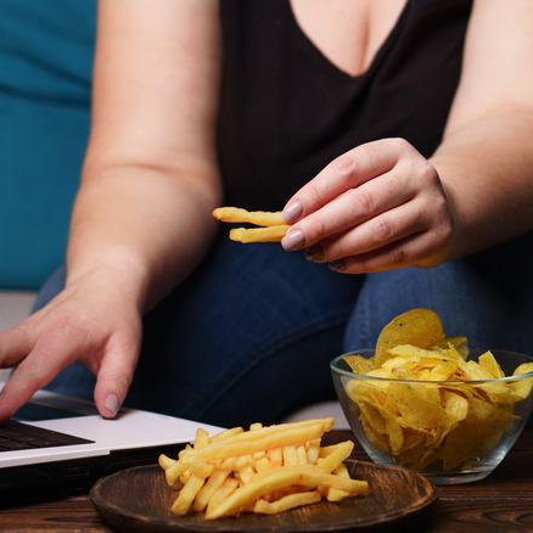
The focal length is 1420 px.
farther item, the spot at pixel (229,307) vs the spot at pixel (419,245) - The spot at pixel (229,307).
the glass bowl range from camera - 0.876 metres.
measured depth of the spot at pixel (365,405) - 0.909 metres.
camera range to the spot at pixel (352,228) - 0.953 metres.
